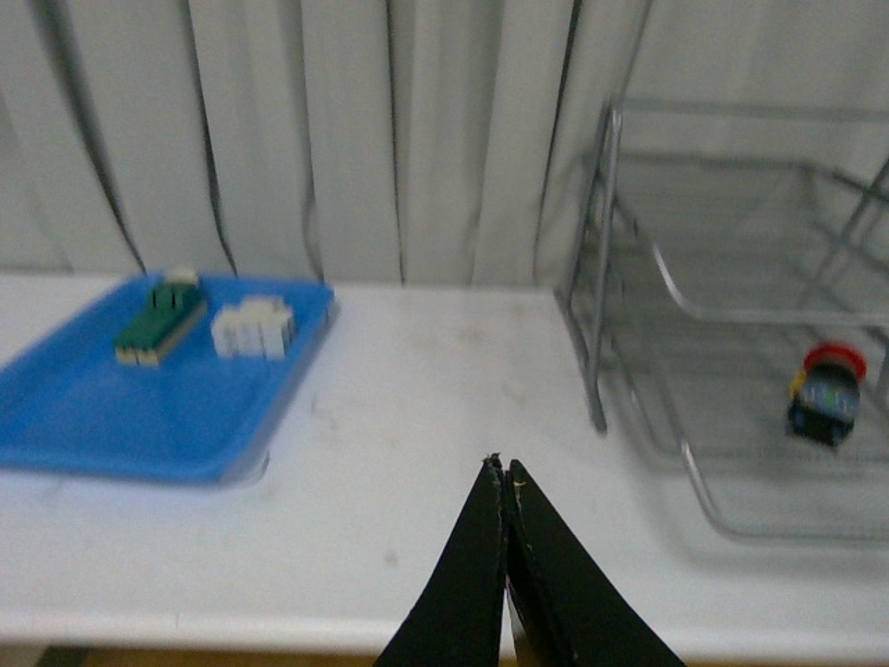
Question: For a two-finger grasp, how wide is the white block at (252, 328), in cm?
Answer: 8.3

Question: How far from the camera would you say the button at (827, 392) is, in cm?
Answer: 34.7

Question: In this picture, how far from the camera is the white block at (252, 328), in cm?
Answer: 55.6

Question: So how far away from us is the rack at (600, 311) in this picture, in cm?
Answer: 51.5

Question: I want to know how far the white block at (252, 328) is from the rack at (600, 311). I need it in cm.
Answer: 34.1

